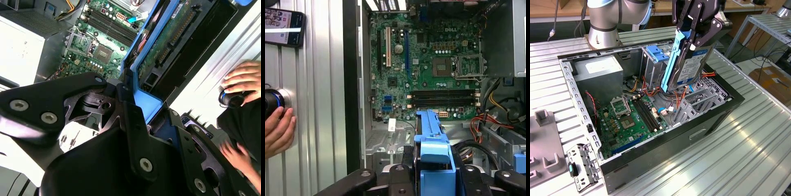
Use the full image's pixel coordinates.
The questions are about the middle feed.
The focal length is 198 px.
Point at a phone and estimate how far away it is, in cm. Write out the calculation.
Location: (281, 25)
Edges: (278, 44), (283, 9)
Span in the image = √((283 - 278)² + (44 - 9)²) = 35 px
True span ≈ 7.9 cm
Distance from the camera = focal length · true span / span in the image = 198 · 7.9 / 35 = 44.7 cm
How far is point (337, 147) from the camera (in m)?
0.459
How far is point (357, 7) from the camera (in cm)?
28.9
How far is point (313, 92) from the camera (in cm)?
45.8
